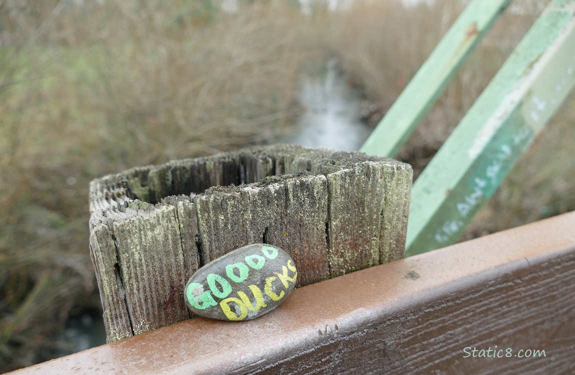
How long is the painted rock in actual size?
roughly 7.3 cm
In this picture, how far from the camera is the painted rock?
roughly 33.1 cm
